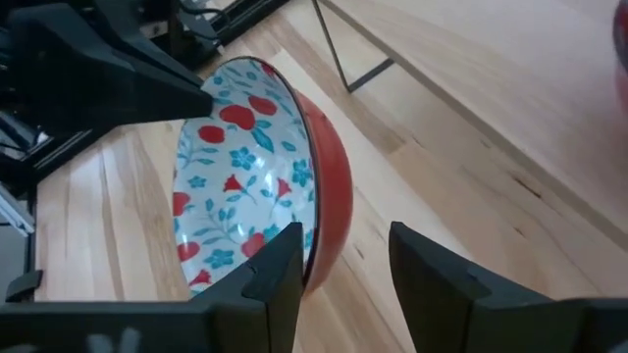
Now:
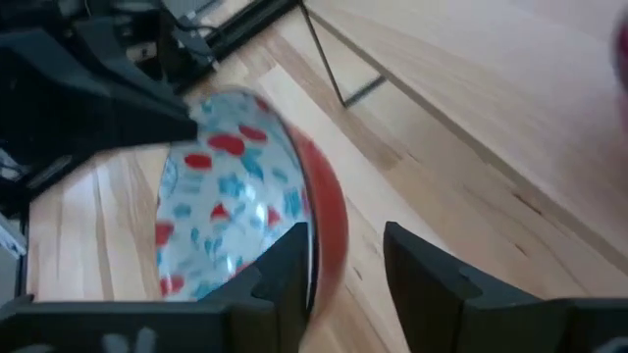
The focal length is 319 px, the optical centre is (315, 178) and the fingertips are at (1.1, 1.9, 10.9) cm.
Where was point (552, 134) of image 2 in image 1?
[553, 115]
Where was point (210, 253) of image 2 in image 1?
[224, 223]
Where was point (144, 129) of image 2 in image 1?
[162, 103]
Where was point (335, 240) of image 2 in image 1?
[338, 211]
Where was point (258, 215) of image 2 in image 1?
[269, 185]
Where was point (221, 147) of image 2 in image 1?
[232, 120]
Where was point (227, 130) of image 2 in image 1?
[237, 102]
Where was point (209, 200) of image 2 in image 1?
[222, 171]
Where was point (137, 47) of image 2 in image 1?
[149, 25]
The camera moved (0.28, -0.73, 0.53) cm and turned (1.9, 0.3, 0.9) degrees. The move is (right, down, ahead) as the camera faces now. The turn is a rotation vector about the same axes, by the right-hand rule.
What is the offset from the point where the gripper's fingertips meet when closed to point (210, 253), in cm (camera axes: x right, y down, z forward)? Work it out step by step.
Same point in image 1: (224, 223)
Lens distortion: small
Corrected for the turn = (224, 223) rotated by (-1.9, -0.3, -0.9) degrees = (223, 235)
Shift in y = 235 - 253 = -18 px
Pixels from centre = 235 - 178 = 57 px
Depth = (focal length × move down - pixels from centre × move ahead) / shift = (319 × (-0.73) - 57 × 0.53) / (-18) = (-232.87 - 30.21) / (-18) = -263.08 / (-18) = 14.6 cm
Right of the camera = (x - centre x) × depth / focal length = (210 - 315) × 14.6 / 319 = -4.8 cm
Down from the camera = (y - centre y) × depth / focal length = (253 - 178) × 14.6 / 319 = 3.4 cm
From the fingertips = (right, down, depth) - fingertips = (-4.8, 3.4, 14.6) - (1.1, 1.9, 10.9) = (-5.9, 1.5, 3.7) cm
If I closed now, would that point be between the fingertips? no
